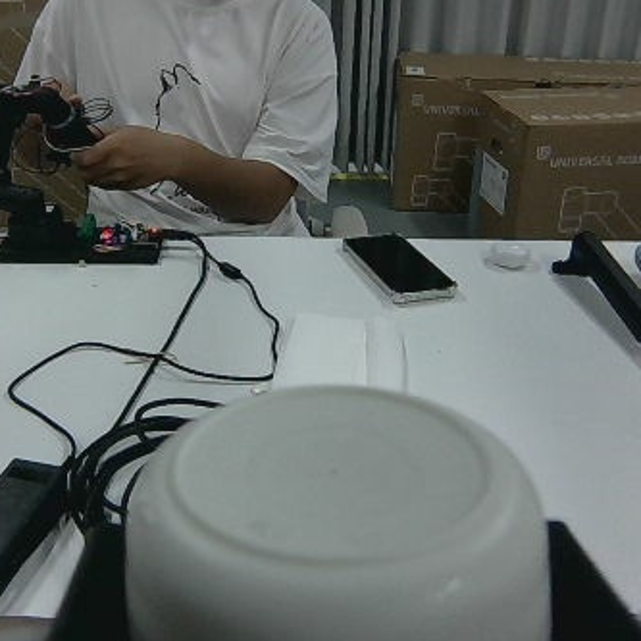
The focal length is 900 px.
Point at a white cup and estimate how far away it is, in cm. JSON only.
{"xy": [339, 541], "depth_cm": 11.0}
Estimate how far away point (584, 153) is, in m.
2.504
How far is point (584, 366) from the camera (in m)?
0.870
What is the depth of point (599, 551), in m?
0.645
